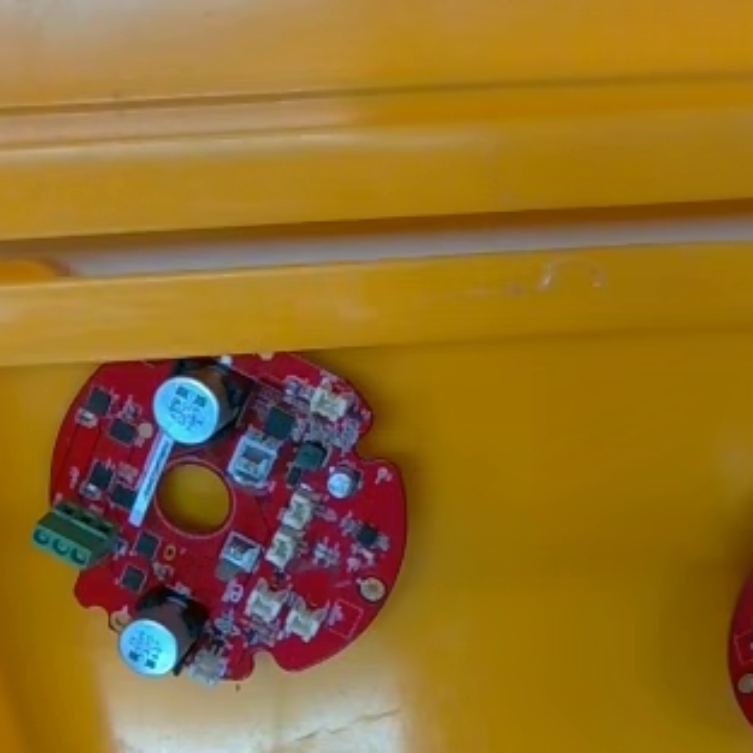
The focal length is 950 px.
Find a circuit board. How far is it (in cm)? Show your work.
Pixel: (306, 542)
Opposite edges: (94, 526), (406, 507)
Span in pixels = sqrt((406 - 94)**2 + (526 - 507)**2) = 313 px
Physical span ~ 8.0 cm
Depth = focal length * physical span / span in pixels = 950 * 8.0 / 313 = 24.3 cm
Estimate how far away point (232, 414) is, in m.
0.220
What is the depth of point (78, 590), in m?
0.249
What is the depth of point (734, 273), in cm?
16.6
